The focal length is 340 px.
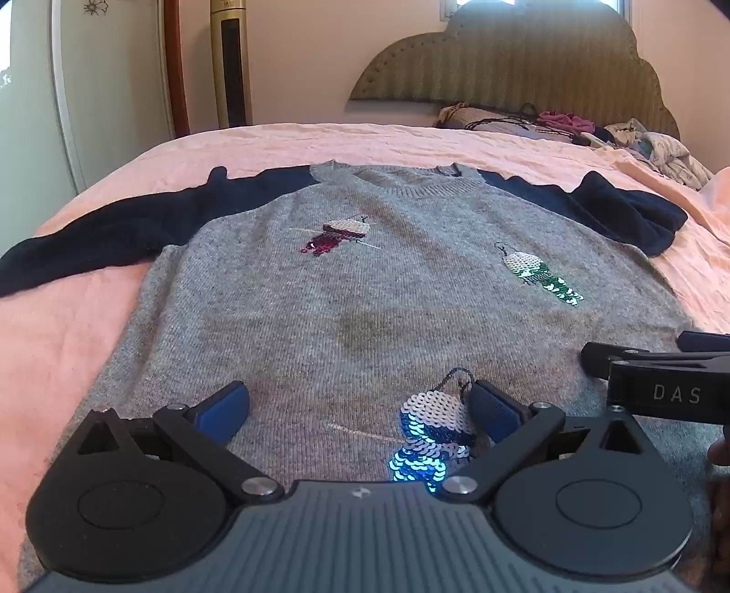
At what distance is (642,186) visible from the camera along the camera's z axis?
0.450 m

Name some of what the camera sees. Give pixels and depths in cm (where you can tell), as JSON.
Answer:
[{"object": "small grey knit sweater", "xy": [365, 292], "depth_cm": 19.5}, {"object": "padded headboard", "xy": [525, 64], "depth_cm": 109.7}, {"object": "pink bed sheet", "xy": [69, 342], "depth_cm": 15.5}, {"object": "wardrobe door", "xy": [41, 91]}]

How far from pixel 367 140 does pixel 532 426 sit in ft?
1.705

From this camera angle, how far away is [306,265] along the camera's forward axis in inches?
8.45

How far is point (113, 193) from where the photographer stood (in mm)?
357

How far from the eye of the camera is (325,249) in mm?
229

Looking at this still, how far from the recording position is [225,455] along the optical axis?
69 mm

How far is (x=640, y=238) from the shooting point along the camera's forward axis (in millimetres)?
258

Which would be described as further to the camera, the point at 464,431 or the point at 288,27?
the point at 288,27

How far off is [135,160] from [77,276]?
426mm

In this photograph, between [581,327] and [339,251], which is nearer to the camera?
[581,327]

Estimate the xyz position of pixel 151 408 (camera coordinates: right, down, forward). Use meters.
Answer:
(-0.093, 0.047, 0.127)

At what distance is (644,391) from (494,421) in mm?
75

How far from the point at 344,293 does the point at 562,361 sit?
127mm

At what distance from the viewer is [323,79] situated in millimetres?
1162

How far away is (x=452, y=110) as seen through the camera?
3.822 ft

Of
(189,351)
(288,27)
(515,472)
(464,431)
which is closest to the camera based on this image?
(515,472)

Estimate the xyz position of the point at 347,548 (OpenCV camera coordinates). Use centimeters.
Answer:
(-0.2, 3.7, 4.3)
